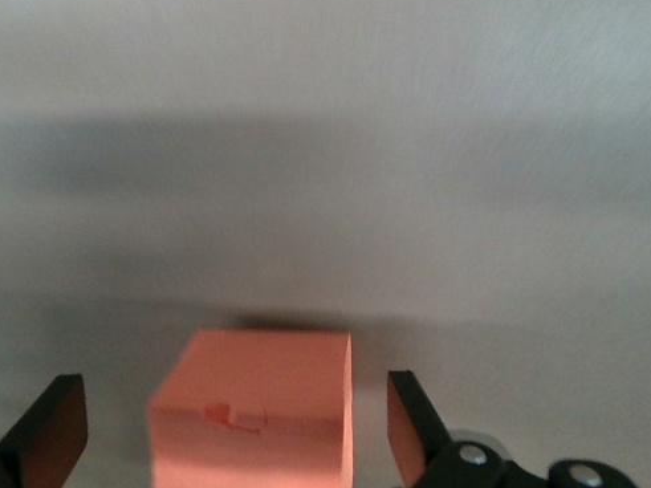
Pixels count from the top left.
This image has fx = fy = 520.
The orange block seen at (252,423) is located 2.3 centimetres from the end effector's fingertips.
